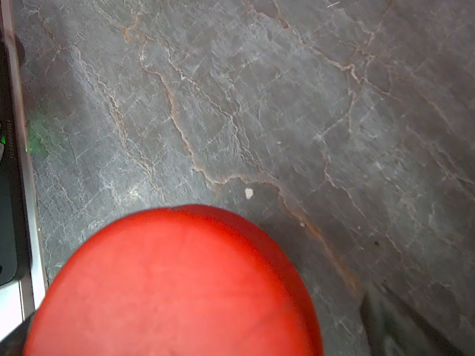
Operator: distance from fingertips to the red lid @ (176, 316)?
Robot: Roughly 3.5 centimetres
